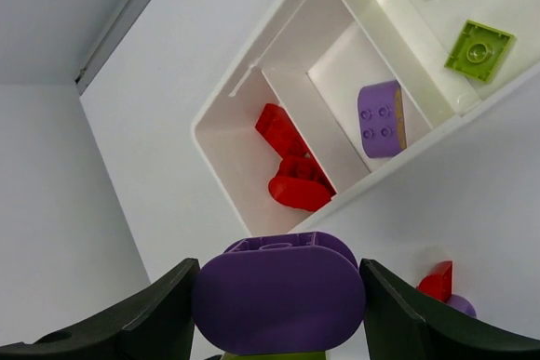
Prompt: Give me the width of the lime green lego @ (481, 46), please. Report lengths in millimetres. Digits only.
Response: 33

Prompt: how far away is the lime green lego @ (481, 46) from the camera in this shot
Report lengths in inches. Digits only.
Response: 9.7

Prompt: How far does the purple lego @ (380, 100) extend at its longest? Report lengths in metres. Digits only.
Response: 0.059

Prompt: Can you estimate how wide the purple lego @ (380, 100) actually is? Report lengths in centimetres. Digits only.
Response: 3.5

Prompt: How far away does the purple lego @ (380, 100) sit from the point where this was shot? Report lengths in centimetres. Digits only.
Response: 29.4

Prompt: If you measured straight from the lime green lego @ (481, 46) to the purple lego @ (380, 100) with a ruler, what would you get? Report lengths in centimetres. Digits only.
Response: 7.8

